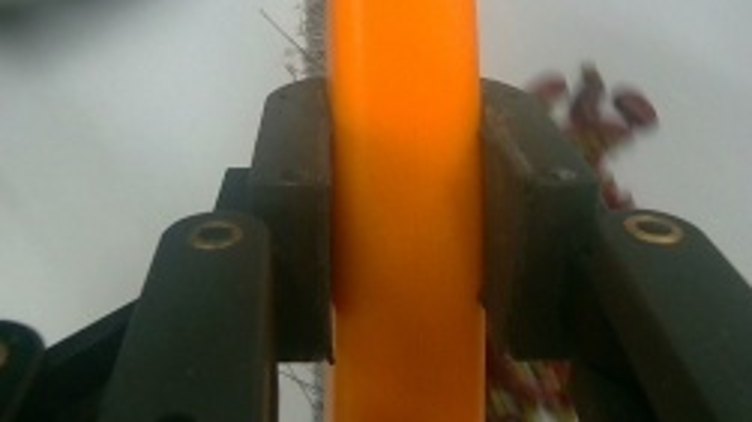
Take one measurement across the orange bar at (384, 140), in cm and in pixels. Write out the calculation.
Actual size ≈ 1.8 cm
Endpoints: (334, 140), (477, 140)
Apparent size = 477 - 334 = 143 px
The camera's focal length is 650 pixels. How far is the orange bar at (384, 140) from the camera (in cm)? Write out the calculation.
Depth = focal length × actual size / apparent size = 650 × 1.8 / 143 = 8.2 cm
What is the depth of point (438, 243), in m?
0.09
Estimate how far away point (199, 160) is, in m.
0.24
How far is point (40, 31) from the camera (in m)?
0.28
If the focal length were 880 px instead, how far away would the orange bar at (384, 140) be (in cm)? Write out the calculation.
Depth = focal length × actual size / apparent size = 880 × 1.8 / 143 = 11.1 cm
